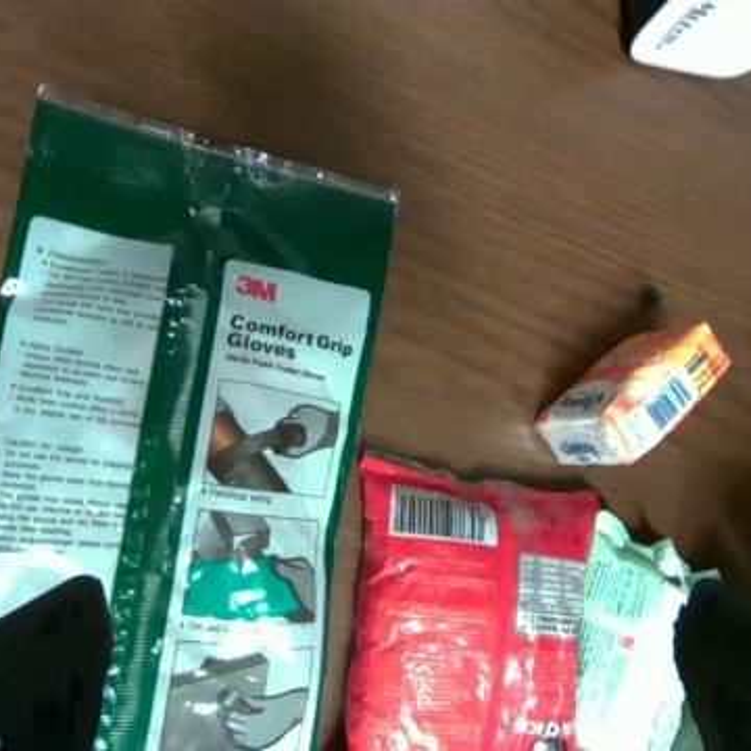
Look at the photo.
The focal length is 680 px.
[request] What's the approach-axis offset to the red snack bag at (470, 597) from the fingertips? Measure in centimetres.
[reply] Approx. 13cm
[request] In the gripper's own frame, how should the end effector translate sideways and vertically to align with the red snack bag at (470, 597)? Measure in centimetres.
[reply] 3cm to the right and 12cm down
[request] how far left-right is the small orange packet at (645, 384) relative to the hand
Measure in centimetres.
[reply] 11cm to the right
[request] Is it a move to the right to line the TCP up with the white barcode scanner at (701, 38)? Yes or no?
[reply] Yes
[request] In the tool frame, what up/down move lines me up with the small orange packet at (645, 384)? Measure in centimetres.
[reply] 5cm down
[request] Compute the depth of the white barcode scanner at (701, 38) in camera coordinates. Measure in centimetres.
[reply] Approx. 34cm
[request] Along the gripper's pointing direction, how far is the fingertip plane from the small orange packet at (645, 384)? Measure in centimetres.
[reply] Approx. 18cm
